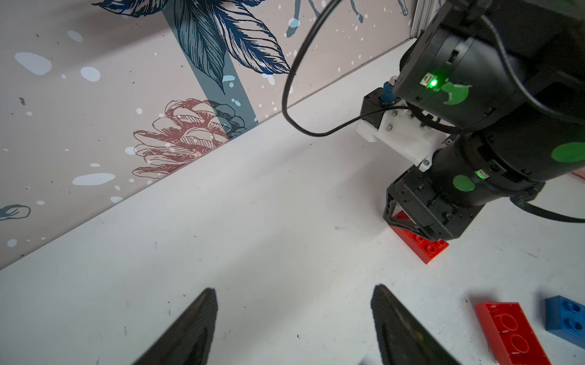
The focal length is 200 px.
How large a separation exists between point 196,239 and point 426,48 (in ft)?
1.218

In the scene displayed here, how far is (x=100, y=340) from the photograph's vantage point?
0.282 meters

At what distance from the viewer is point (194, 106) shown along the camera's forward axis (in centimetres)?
45.7

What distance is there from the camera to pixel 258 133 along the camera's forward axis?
0.484 meters

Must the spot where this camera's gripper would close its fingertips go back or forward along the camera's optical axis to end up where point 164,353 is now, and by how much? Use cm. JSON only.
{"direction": "back", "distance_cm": 3.4}

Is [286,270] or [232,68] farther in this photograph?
[232,68]

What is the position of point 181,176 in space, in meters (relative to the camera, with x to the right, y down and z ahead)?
(-0.239, -0.005, 0.448)

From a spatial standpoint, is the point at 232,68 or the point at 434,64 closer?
the point at 434,64

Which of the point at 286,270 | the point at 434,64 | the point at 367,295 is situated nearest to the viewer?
the point at 434,64

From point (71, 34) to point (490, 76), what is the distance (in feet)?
1.669

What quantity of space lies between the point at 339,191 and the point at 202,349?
296 millimetres

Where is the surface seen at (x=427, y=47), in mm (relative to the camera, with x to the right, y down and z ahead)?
(77, -69, 115)

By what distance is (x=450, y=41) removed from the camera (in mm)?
109

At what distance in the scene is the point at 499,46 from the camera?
0.102 m

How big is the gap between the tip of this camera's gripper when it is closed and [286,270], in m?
0.208

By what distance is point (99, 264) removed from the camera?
355 mm

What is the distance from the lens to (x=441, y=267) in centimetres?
25.8

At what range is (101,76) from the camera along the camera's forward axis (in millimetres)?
353

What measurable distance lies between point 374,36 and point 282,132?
1.359 ft

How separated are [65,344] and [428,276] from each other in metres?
0.502

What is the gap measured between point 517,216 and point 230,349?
406mm

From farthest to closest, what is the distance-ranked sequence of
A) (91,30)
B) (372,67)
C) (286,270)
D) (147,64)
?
(372,67) → (147,64) → (91,30) → (286,270)

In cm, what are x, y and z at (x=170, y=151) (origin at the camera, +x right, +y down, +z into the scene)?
(-28.0, -5.8, 47.7)

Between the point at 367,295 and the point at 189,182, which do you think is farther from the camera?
the point at 189,182

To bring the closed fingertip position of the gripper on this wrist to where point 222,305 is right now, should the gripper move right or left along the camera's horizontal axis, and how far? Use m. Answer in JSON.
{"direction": "left", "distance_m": 0.093}

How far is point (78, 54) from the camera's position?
32.6cm

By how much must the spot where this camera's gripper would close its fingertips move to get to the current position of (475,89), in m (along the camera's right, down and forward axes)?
(0.104, -0.098, 0.020)
